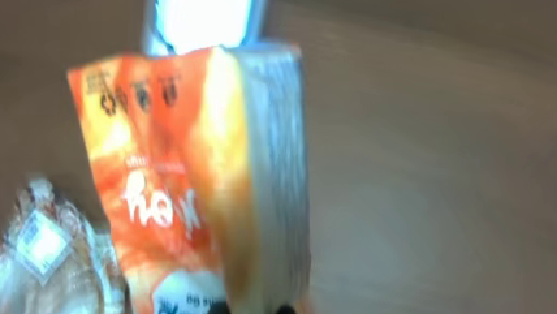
What's the z-distance of pixel column 454, row 211 from the camera? Say it as you would aloud.
Answer:
Forty centimetres
From where this photo was taken, how far away is pixel column 401, row 199? Say it as you would aloud.
Answer:
Forty centimetres
Could you tell me how far apart pixel column 384, row 242 and pixel column 288, row 35 really are? Say it as you would aloud.
Answer:
Twenty-four centimetres
How far is pixel column 523, row 302 from pixel column 344, row 231? Say it as you would aloud.
Answer:
Seventeen centimetres
Check which of pixel column 288, row 35 and pixel column 523, row 302 is farther from the camera.
Answer:
Pixel column 288, row 35
Pixel column 344, row 231 is how far from the camera? Say it as you would aloud.
Answer:
Forty centimetres
From where this photo was taken, how far away is pixel column 384, row 242? Say it as you would aloud.
Answer:
Thirty-nine centimetres
